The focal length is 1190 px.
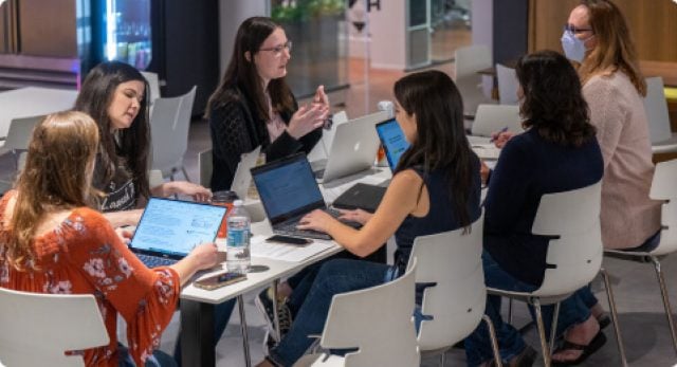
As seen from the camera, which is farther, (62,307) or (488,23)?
(488,23)

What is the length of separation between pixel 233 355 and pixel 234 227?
1.33 m

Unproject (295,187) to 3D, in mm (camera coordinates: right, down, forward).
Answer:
(-157, 16, 4371)

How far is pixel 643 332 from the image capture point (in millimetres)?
5309

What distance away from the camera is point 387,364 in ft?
10.9

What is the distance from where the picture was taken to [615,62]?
16.5ft

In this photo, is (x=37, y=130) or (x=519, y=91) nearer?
(x=37, y=130)

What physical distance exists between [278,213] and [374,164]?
136 cm

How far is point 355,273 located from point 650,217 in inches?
59.2

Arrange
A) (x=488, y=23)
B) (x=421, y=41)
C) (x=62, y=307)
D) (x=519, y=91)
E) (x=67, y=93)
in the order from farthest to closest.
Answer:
(x=421, y=41)
(x=488, y=23)
(x=67, y=93)
(x=519, y=91)
(x=62, y=307)

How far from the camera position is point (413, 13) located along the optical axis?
13.9m

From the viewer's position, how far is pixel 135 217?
4.20 m

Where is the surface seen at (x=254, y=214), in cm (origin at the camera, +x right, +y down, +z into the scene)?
(-32, 12, 447)

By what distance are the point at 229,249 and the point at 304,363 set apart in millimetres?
479

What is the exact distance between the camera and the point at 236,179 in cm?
488

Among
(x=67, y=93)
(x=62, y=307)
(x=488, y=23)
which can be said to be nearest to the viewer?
(x=62, y=307)

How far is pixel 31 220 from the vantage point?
3256 mm

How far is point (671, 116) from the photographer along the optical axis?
7.78 m

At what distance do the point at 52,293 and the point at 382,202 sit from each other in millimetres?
1131

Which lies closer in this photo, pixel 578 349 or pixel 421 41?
pixel 578 349

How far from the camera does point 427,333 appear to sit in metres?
3.78

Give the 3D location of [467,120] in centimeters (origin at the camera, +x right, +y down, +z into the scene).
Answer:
(107, -53, 989)

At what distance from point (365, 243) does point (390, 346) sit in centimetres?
62
